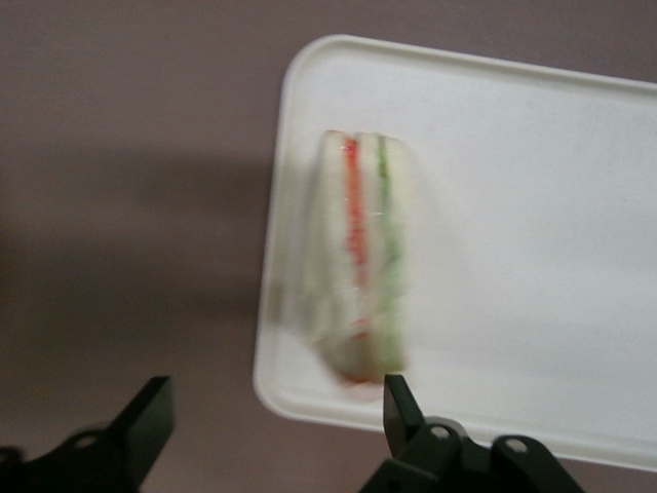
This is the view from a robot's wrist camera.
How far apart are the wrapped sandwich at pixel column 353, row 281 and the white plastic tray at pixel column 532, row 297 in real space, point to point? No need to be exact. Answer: Approx. 14 centimetres
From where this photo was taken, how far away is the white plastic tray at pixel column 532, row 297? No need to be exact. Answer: Approx. 28 centimetres
